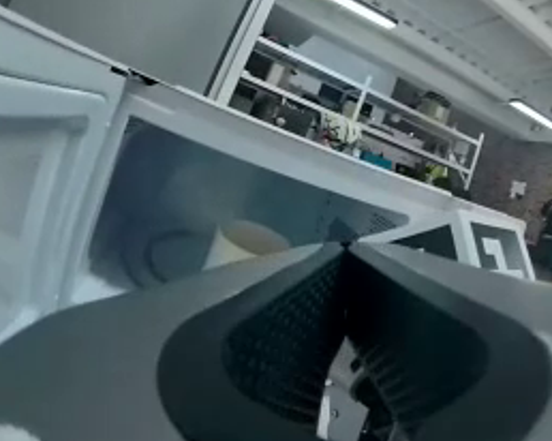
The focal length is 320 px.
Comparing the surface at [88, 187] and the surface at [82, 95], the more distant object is the surface at [88, 187].
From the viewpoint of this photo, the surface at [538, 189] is 130.9 inches away.
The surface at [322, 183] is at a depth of 10.3 inches.
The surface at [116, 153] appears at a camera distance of 9.2 inches.
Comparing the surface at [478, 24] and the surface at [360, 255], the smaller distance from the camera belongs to the surface at [360, 255].
